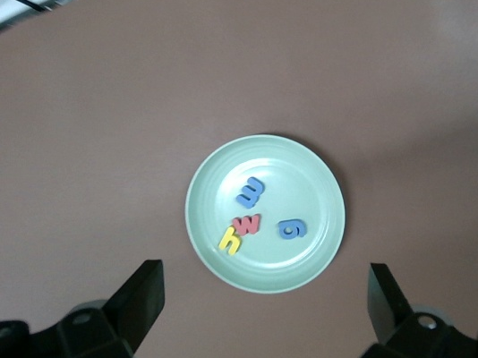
<question>Tell me how much farther the gripper must advance to line up with the green plate at (207, 246). (Unit: inches) Roughly is fine. Tell me briefly.</question>
<answer>11 inches in the pointing direction.</answer>
<question>In which direction and by how much should the end effector translate sideways to align with the green plate at (207, 246) in inches? Roughly is fine. Tell me briefly.</question>
<answer>Approximately 4 inches to the left.</answer>
